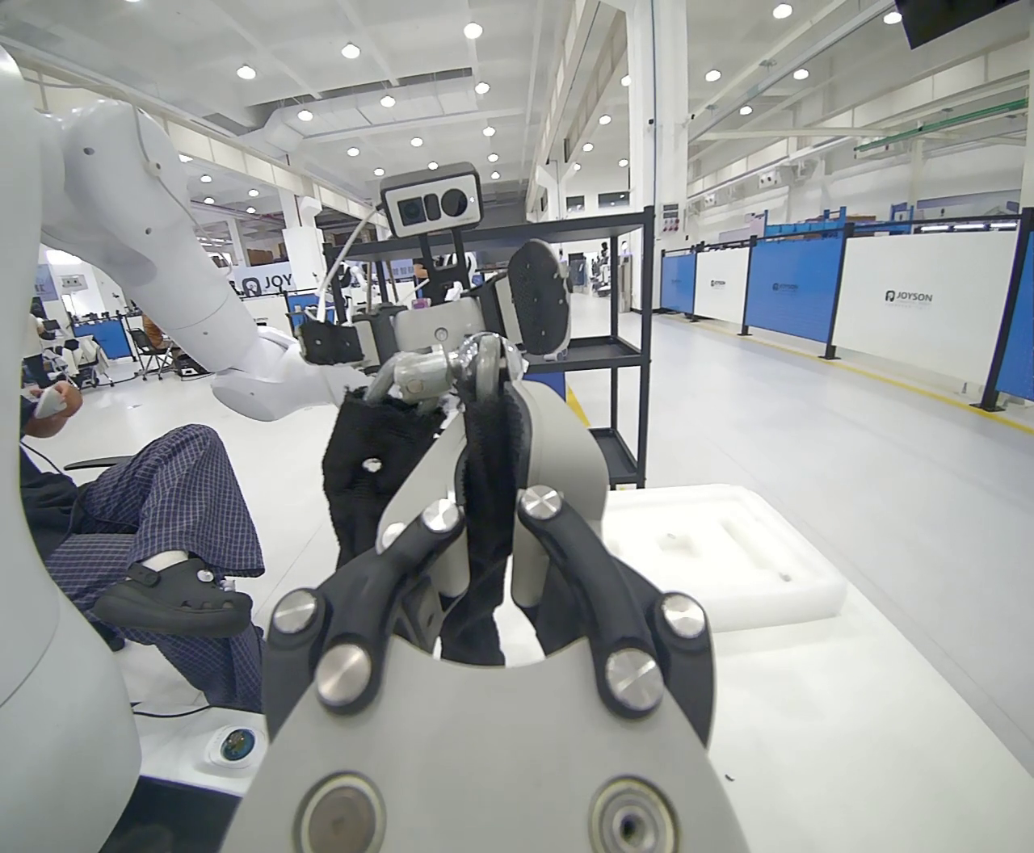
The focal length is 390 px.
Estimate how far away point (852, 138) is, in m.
4.207
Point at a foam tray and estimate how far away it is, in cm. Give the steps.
Position in the image: (728, 540)
Edge pixels: (641, 490), (811, 620)
Span in the image = √((811 - 641)² + (620 - 490)²) = 214 px
Real span ≈ 25.0 cm
Depth = focal length × real span / span in the image = 390 × 25.0 / 214 = 45.6 cm
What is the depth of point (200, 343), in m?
0.396
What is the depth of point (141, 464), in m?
0.727
